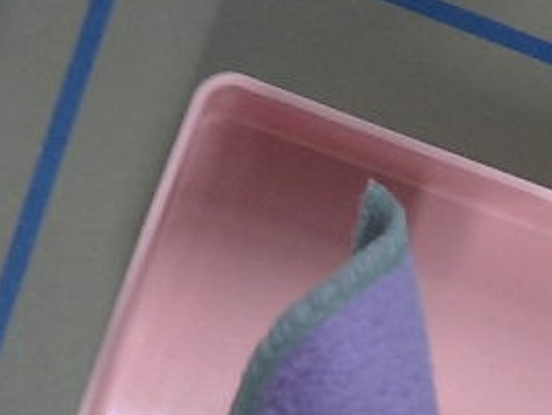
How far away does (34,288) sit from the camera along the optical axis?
1.469 feet

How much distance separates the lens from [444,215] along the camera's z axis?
0.468m

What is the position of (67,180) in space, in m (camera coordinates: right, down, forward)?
(-0.094, -0.012, 0.446)

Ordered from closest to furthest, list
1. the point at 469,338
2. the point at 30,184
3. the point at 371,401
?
the point at 371,401 → the point at 30,184 → the point at 469,338

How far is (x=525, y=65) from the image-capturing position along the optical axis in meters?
0.471

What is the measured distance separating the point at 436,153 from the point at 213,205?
0.128 m

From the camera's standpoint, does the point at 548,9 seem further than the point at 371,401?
Yes

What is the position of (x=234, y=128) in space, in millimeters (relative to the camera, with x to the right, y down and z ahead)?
(-19, -36, 449)

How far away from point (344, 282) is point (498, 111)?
334 mm

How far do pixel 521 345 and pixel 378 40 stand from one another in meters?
0.167

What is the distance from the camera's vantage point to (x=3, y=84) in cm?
44.0

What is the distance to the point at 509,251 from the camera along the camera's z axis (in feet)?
1.555

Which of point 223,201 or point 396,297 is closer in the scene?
point 396,297

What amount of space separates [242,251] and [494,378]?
0.470 ft

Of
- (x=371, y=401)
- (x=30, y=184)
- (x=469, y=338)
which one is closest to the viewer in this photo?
(x=371, y=401)

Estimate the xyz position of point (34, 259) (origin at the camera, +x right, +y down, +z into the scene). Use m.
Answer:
(-0.110, 0.024, 0.447)

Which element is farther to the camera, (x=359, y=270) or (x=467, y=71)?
(x=467, y=71)

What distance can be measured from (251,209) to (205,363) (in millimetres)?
76

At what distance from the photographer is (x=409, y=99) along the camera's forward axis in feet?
1.524

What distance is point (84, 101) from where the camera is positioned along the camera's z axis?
445 millimetres

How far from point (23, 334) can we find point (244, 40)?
0.556ft

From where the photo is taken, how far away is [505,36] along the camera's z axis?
46.8 centimetres

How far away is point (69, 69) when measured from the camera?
443 millimetres
